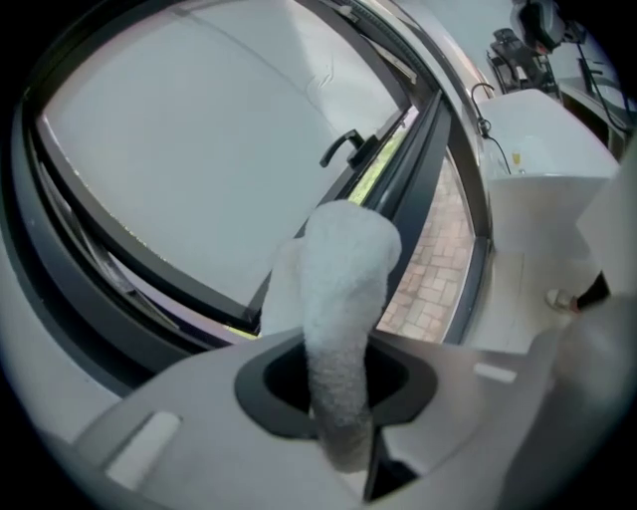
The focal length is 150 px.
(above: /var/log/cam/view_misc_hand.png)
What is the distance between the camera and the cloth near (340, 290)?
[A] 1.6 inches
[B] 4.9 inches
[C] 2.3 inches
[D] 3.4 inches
D
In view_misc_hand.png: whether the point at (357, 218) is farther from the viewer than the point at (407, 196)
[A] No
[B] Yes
A
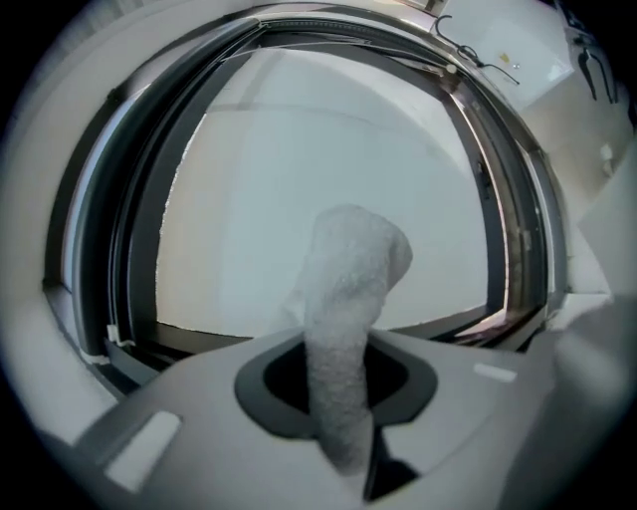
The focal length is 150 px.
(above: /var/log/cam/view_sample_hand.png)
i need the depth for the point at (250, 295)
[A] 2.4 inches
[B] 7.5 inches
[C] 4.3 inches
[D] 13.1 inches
B
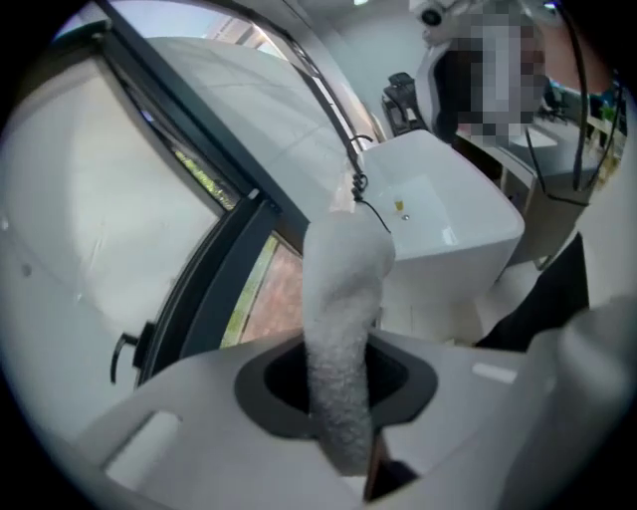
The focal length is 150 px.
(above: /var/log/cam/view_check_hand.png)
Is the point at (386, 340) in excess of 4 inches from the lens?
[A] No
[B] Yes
A
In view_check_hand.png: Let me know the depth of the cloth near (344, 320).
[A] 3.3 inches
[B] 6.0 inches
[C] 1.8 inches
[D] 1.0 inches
A
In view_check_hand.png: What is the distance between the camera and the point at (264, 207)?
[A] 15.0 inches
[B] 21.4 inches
A
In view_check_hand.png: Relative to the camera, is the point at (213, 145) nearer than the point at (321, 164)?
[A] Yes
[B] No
A
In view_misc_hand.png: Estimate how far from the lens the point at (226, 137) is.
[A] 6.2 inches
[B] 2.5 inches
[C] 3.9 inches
A
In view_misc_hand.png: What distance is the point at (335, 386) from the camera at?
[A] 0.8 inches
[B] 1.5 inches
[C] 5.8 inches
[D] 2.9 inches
D
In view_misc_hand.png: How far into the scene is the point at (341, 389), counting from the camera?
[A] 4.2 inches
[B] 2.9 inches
B
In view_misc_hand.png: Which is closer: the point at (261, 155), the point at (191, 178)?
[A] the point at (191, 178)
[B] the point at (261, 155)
A
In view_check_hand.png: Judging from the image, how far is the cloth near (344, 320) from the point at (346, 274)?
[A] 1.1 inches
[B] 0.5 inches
A
